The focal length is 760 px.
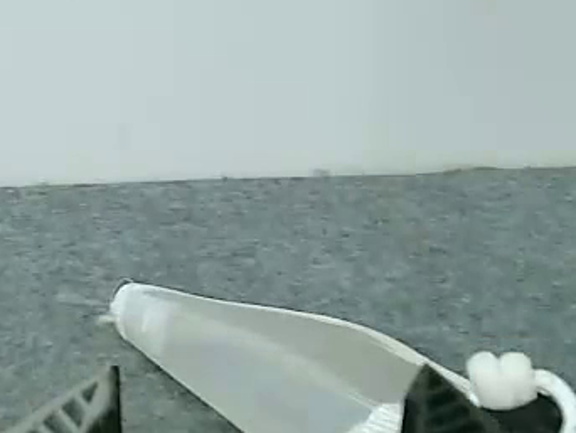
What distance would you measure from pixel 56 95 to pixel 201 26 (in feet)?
0.322

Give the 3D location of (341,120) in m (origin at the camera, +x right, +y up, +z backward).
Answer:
(0.034, 0.062, -0.507)

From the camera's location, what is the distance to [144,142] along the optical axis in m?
0.484

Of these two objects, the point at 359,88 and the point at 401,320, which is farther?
the point at 359,88

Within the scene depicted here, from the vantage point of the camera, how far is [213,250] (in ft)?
1.339

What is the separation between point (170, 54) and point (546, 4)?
23.1cm

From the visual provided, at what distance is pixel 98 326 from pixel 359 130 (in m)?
0.232

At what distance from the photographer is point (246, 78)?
1.575 ft

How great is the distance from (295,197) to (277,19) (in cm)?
10.8

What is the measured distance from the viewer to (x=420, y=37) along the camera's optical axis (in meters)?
0.491

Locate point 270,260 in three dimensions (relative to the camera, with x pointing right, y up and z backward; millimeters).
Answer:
(-9, -23, -405)

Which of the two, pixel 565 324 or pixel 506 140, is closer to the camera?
pixel 565 324

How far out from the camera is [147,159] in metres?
0.489

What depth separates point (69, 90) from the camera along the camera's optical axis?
1.510 ft

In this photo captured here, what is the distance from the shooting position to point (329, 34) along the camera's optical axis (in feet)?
1.565

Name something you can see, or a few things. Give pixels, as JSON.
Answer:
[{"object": "pouch", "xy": [251, 368]}]

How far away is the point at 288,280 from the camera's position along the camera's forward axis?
394 millimetres
